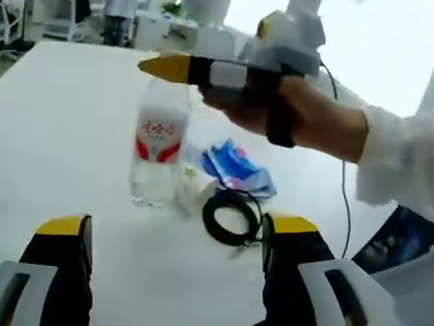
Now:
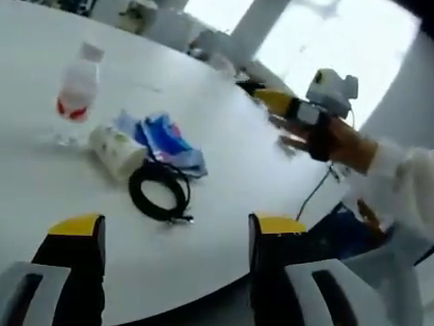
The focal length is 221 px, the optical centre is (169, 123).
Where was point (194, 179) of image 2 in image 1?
[264, 200]
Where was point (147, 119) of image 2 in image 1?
[213, 147]
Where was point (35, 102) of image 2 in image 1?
[100, 143]
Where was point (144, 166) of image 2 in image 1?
[216, 195]
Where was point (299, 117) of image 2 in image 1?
moved
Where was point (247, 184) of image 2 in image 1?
[314, 196]
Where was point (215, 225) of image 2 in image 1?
hidden
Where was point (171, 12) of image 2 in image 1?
[213, 29]
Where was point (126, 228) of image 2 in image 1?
[202, 258]
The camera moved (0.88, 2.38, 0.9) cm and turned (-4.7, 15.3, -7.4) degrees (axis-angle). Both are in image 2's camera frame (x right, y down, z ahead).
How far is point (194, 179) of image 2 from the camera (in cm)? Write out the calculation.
Same point in image 1: (264, 200)
Lens distortion: too large to triangulate
Depth ≈ 45.4 cm
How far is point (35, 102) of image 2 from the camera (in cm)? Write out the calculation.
Same point in image 1: (100, 143)
Lens distortion: too large to triangulate
Depth ≈ 37.6 cm
